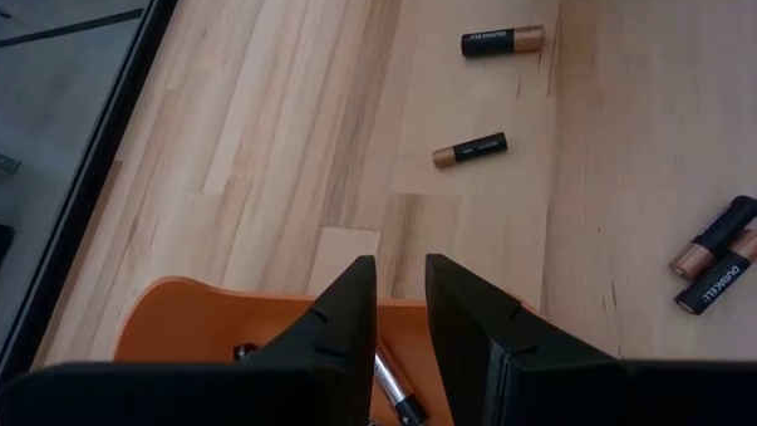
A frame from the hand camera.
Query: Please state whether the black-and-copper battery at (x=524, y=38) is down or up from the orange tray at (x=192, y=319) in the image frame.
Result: up
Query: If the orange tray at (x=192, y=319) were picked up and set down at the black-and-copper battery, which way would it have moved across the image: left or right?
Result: right
